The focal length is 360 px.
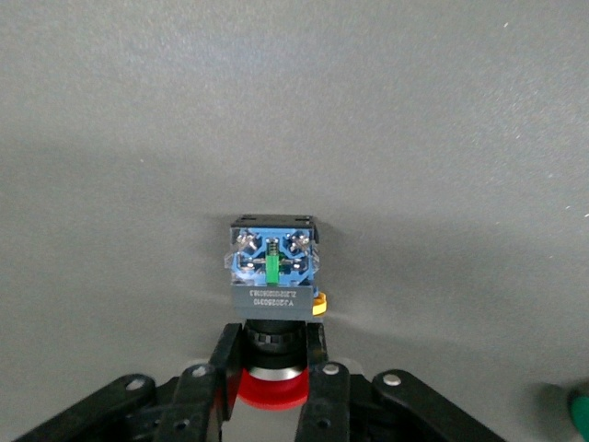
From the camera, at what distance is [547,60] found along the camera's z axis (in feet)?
0.48

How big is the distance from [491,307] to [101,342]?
0.649ft

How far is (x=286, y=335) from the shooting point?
14.3 centimetres

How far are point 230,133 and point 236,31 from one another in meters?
0.04

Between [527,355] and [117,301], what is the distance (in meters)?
0.21

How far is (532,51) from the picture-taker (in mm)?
147

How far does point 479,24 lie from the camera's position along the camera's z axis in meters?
0.14

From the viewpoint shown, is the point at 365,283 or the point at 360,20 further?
the point at 365,283

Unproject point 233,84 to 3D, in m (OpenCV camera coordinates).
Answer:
(-0.028, -0.061, 0.154)

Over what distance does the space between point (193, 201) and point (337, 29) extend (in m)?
0.10

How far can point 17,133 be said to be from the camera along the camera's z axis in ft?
0.53

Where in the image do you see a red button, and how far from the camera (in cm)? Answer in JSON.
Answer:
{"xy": [274, 391], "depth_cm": 14.5}

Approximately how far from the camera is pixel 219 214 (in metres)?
0.17

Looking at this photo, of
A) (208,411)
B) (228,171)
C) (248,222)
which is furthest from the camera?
(228,171)

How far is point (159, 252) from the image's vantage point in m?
0.17

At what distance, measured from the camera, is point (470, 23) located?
0.14 m

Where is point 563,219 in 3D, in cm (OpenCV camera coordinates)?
(12.2, -0.2, 16.2)

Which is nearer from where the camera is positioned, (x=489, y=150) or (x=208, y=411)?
(x=208, y=411)
